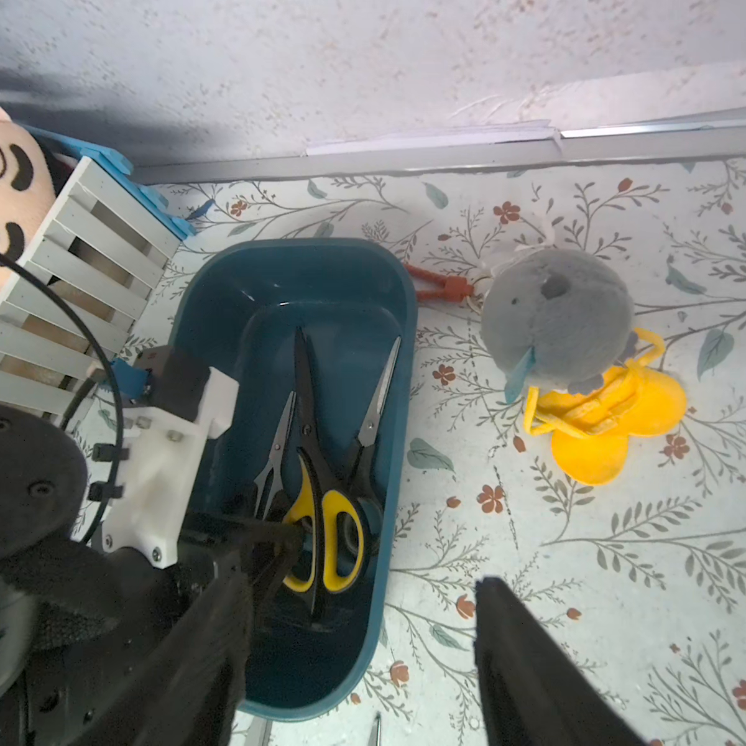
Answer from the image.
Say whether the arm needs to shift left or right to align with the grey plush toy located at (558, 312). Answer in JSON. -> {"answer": "right"}
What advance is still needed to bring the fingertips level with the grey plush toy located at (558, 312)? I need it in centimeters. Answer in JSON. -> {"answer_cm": 14}
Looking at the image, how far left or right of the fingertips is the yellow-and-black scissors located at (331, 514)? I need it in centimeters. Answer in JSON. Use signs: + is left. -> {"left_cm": 2}
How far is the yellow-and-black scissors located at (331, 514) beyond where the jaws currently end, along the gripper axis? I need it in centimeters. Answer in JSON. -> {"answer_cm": 14}
